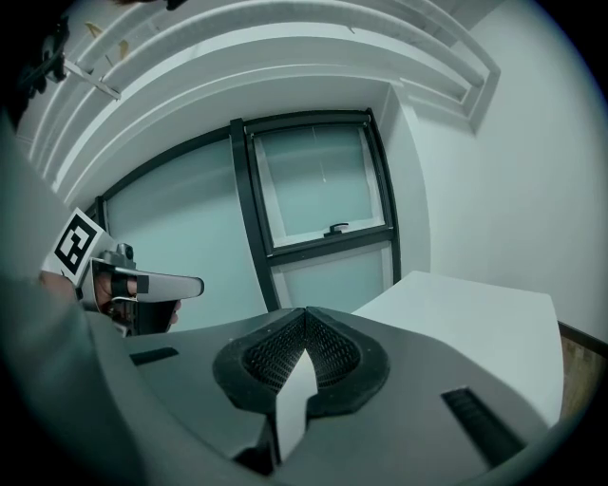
Give me the range from the camera to the point at (332, 117).
Answer: 0.747 meters
Does the gap between the lens and the point at (187, 316) exceed 1.4 meters?
Answer: no
How do the point at (199, 170) and the point at (196, 122) compare, which is closer to the camera?
Answer: the point at (196, 122)
Give the depth of the point at (264, 274) relative to the camera.
Answer: 0.803 meters
What depth would a depth sensor at the camera report for the point at (240, 312)?
Answer: 0.886 meters
Distance of the point at (303, 228) from camera < 1.5 meters?
Answer: yes
How far apart, point to point, are the point at (199, 170) and the point at (264, 274)?
Answer: 0.811 meters
